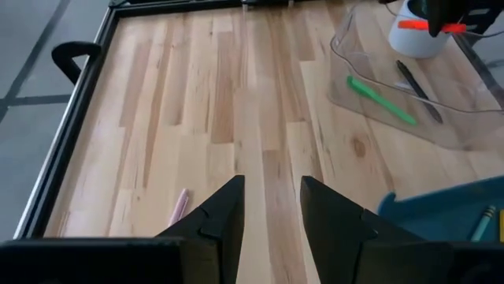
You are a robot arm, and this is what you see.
<question>What is the Euclidean distance from the gripper fingertips to the pink stick at (179, 207)? A rough figure will do.</question>
<answer>289 mm.</answer>
